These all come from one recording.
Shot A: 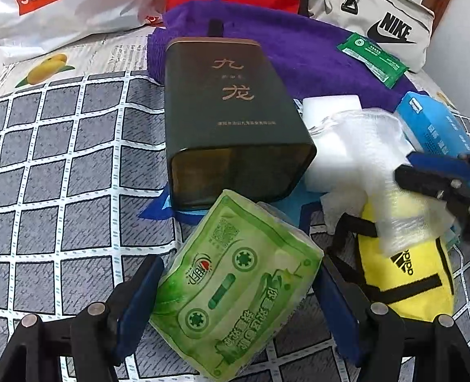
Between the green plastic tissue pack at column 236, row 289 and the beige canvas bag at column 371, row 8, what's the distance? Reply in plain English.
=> I'd say 50.7 cm.
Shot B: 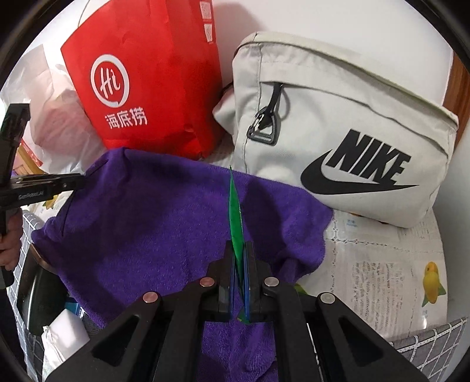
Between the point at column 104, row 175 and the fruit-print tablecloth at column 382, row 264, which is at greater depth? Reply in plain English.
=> The point at column 104, row 175, it's more distant.
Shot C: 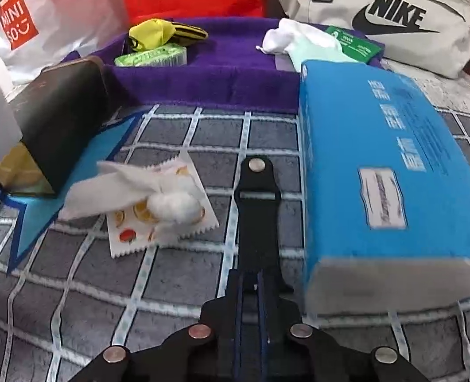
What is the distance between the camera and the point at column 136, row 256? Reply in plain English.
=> Close to 13.9 cm.
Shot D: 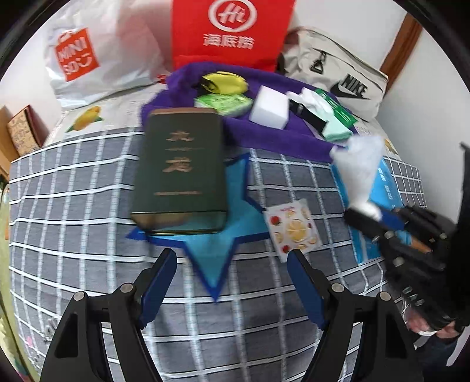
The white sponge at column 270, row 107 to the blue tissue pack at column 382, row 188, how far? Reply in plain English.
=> The distance is about 19.3 cm.
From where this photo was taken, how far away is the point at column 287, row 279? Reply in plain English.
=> The camera is 16.8 cm from the point at column 287, row 279.
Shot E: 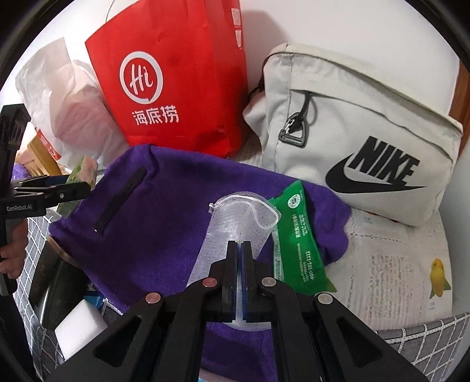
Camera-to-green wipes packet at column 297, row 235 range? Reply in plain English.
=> Looks like 16.6 cm.
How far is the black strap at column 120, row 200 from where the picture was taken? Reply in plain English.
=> Close to 24.5 cm.
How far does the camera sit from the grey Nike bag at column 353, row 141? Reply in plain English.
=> 15.4 cm or so.
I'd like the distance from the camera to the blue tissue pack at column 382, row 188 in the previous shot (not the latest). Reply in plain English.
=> 17.5 cm.
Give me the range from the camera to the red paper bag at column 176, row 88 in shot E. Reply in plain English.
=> About 18.6 cm from the camera.
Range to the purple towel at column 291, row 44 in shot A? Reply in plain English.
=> Roughly 31.8 cm from the viewpoint.
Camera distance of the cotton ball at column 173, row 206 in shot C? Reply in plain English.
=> The cotton ball at column 173, row 206 in shot C sits about 13.5 cm away.
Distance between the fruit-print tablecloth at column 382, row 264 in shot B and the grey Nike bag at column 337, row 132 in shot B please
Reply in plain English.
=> I get 15.6 cm.
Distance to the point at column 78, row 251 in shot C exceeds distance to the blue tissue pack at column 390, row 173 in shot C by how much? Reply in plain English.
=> That's about 4.9 cm.
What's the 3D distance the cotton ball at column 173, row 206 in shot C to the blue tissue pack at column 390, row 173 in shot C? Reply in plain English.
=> The distance is about 10.1 cm.
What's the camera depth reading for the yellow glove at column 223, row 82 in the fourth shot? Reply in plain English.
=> About 22.3 cm.
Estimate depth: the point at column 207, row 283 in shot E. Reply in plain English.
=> The depth is 7.6 cm.
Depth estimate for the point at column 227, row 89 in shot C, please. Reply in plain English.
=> Roughly 21.3 cm from the viewpoint.
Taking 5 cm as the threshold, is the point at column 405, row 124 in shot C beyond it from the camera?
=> yes
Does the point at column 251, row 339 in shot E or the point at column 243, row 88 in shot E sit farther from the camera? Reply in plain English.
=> The farther one is the point at column 243, row 88 in shot E.
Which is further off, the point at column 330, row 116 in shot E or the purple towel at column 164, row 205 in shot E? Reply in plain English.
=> It's the purple towel at column 164, row 205 in shot E.
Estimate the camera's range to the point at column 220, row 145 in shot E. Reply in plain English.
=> It's roughly 25.0 cm from the lens.
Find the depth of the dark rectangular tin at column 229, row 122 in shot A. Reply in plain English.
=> It's about 12.3 cm away.
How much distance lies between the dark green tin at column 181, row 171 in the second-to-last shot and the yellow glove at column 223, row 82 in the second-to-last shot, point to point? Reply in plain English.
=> Roughly 17.9 cm.
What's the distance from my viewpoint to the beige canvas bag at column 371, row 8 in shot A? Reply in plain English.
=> 32.0 cm or so.
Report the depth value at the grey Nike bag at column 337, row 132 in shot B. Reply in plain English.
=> 13.8 cm or so.
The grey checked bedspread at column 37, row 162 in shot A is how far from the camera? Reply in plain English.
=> About 15.5 cm from the camera.
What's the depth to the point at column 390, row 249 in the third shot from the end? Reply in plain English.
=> Approximately 7.5 cm.
